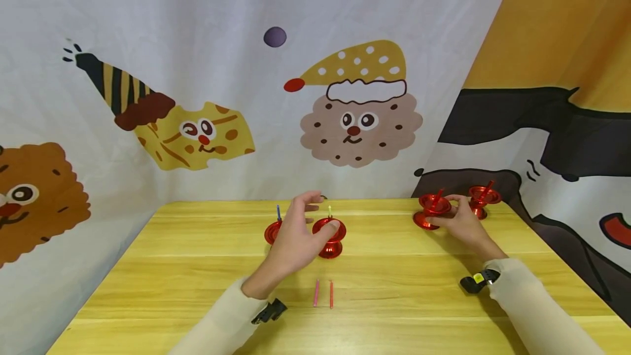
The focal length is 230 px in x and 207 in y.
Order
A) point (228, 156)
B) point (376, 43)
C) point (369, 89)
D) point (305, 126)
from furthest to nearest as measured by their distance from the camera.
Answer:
point (228, 156), point (305, 126), point (369, 89), point (376, 43)

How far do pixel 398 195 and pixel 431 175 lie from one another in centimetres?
11.5

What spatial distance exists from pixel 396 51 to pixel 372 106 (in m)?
0.112

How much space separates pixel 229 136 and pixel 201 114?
7.3 centimetres

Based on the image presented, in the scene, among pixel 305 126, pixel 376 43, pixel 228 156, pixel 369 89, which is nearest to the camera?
pixel 376 43

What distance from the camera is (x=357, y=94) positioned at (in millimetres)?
461

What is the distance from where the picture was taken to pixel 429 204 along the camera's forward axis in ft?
1.912

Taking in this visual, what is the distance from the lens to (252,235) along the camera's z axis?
57.2cm

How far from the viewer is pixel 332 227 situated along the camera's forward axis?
348 mm

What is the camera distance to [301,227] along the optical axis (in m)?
0.342

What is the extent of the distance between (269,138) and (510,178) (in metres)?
0.680

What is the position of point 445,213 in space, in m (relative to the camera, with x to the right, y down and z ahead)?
(0.324, 0.097, 0.569)

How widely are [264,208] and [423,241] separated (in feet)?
1.428

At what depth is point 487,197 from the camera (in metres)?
0.602

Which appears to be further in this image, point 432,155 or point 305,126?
point 432,155

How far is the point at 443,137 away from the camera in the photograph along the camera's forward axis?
54.5 cm

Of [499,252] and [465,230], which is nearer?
[499,252]

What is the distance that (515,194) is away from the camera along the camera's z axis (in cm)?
65.8

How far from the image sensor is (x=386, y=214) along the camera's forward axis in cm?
64.2

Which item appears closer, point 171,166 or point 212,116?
point 212,116

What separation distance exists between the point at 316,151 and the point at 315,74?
0.194 metres

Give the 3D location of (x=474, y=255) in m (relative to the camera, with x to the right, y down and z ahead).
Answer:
(0.369, 0.196, 0.530)

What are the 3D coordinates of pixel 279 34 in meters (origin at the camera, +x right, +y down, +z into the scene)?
(-0.058, -0.263, 0.383)
